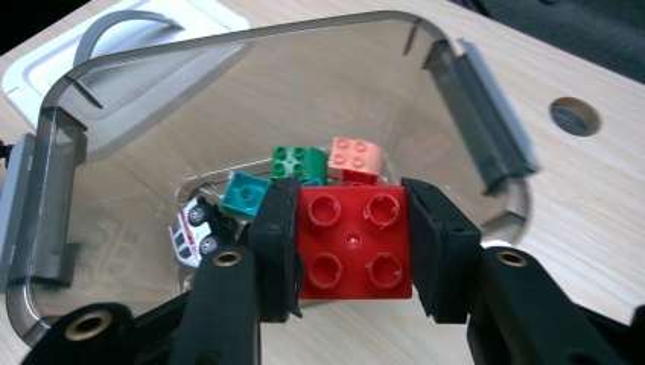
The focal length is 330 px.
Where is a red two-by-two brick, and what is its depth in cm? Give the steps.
Position in the image: (352, 216)
Endpoints: (352, 185), (355, 298)
Apparent size = sqrt((355 - 352)**2 + (298 - 185)**2) = 113 px
True size ~ 3.2 cm
Distance = focal length * true size / apparent size = 330 * 3.2 / 113 = 9.3 cm
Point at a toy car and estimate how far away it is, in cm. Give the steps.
Position in the image: (203, 231)
Endpoints: (180, 262), (218, 211)
Apparent size = sqrt((218 - 180)**2 + (262 - 211)**2) = 64 px
True size ~ 4.6 cm
Distance = focal length * true size / apparent size = 330 * 4.6 / 64 = 23.7 cm
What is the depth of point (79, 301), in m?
0.162
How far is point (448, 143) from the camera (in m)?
0.208
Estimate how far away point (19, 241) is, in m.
0.149
